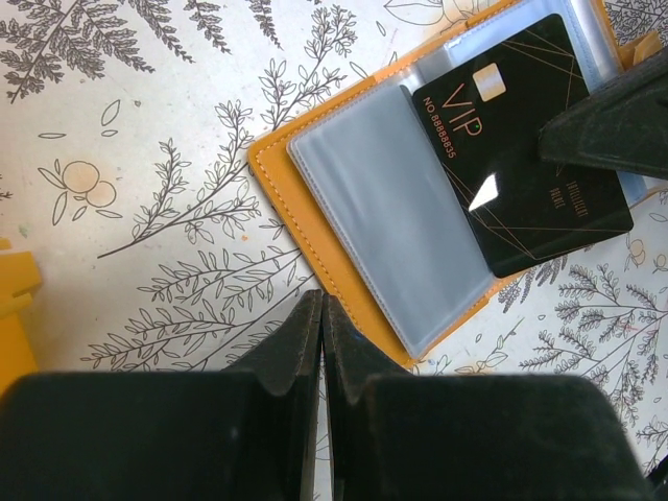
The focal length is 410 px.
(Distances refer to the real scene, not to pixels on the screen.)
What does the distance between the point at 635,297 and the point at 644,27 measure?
0.439ft

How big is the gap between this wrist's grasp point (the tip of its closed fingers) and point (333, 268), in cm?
1.4

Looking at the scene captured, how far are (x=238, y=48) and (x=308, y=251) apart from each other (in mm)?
73

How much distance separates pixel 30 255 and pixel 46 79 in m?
0.052

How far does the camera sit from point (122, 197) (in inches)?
5.08

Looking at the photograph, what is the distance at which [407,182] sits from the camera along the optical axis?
154 mm

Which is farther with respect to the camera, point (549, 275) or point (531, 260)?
point (549, 275)

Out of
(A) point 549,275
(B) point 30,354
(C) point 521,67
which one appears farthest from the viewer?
(A) point 549,275

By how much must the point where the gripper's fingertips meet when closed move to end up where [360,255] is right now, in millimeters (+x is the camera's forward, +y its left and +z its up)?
(1, -14, 18)

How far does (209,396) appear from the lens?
0.107 feet

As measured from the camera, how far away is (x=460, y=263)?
16.4cm

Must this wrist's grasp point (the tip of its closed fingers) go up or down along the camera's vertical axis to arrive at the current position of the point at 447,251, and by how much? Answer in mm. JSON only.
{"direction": "up", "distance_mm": 19}

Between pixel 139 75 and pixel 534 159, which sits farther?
pixel 534 159

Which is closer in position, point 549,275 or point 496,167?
point 496,167

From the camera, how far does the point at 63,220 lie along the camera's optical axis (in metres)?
0.124

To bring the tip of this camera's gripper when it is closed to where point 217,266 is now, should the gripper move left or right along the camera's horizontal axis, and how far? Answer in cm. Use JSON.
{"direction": "left", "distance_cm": 3.5}

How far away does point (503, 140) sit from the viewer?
6.02 inches

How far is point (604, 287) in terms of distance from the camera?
0.201 metres

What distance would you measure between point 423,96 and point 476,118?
21 mm

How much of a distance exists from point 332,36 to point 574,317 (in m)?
0.168

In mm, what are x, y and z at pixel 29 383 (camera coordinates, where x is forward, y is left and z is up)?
(34, 25, -11)

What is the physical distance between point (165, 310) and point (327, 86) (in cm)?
9.7

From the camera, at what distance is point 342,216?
14.7 centimetres

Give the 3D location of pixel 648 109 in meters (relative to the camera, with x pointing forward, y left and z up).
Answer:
(0.131, -0.105, 0.047)

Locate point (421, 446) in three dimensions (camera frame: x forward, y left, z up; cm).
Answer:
(3.0, -0.7, -1.4)

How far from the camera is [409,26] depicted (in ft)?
0.517

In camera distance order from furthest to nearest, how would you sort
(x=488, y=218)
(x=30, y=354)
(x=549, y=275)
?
(x=549, y=275) → (x=488, y=218) → (x=30, y=354)
